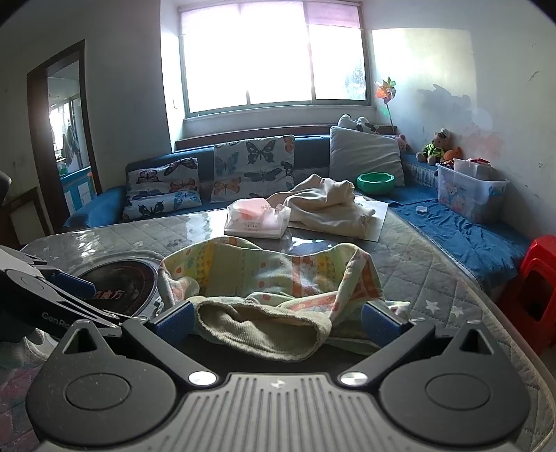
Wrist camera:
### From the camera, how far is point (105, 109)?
Maybe 1.65 m.

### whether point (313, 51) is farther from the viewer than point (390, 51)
Yes.

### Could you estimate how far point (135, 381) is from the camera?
I'd estimate 0.05 m.

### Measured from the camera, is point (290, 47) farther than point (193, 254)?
Yes.

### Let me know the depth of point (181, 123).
I'd say 2.29 m.

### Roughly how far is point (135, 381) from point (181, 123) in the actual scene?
Close to 2.71 m.

